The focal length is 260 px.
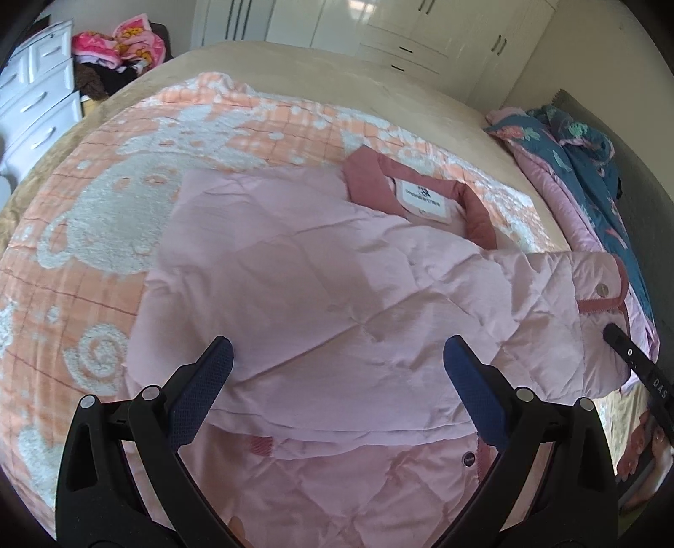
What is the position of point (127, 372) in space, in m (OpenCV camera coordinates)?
(-0.145, 0.071, 0.124)

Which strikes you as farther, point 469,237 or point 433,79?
point 433,79

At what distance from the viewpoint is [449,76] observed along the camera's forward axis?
1.800 m

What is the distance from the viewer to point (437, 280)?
183 mm

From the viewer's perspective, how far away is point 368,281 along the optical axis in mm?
168

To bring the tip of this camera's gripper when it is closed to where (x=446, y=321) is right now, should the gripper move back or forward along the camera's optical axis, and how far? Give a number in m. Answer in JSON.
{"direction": "forward", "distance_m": 0.032}

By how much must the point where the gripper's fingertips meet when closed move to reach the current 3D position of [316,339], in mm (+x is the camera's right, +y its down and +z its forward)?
(-11, 5, 11)

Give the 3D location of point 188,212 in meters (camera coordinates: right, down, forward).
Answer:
(-0.109, -0.041, 0.165)

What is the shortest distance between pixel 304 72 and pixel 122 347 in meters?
0.856

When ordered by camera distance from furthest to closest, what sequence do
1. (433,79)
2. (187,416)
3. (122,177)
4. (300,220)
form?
1. (433,79)
2. (122,177)
3. (300,220)
4. (187,416)

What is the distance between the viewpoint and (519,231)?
43.1 cm

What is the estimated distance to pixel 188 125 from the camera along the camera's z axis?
1.055 feet

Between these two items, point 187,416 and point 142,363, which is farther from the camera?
point 142,363

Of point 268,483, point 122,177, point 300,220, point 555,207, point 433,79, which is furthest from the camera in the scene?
point 433,79

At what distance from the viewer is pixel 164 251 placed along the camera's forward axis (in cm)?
14.8

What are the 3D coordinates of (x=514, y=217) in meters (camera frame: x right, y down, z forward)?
(0.396, -0.114, 0.472)

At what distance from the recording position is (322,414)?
12.2cm

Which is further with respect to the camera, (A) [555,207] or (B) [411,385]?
(A) [555,207]

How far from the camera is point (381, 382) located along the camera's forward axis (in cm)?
13.5

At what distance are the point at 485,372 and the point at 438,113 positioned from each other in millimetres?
1019

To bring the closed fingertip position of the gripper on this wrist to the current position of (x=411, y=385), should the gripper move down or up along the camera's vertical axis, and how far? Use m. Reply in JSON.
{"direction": "down", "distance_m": 0.034}

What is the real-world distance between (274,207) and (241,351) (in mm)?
107

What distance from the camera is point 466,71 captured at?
5.627ft

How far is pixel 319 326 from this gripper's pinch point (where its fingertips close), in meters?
0.017

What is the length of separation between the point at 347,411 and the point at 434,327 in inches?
3.06

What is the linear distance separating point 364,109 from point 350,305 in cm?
58.4

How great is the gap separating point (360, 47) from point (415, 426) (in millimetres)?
2545
